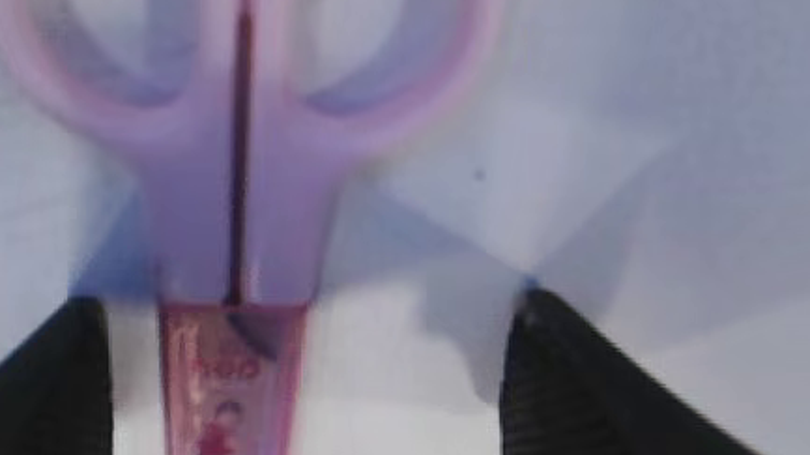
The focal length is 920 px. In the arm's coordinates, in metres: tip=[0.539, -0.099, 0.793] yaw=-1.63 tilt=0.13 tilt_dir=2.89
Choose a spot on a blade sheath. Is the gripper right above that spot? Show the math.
Blade sheath: pixel (238, 444)
Where the gripper would land: (301, 320)
Gap right in the image: about -0.008 m
Gap up in the image: about -0.013 m
Image right, in the arm's axes = (cos(yaw), sin(yaw)) = (cos(-1.63), sin(-1.63)) = (-0.059, -0.998)
Image up, in the arm's axes = (-sin(yaw), cos(yaw)) = (0.998, -0.059)
Move = gap right * image right + gap up * image up = -0.008 * (-0.059, -0.998) + (-0.013) * (0.998, -0.059) = (-0.013, 0.009) m
Goal = tip + move = (0.539, -0.099) + (-0.013, 0.009) = (0.526, -0.090) m
Distance to move = sqrt((-0.013)^2 + 0.009^2) = 0.016 m
Lined up (within 0.02 m)? 0.016 < 0.02, so yes
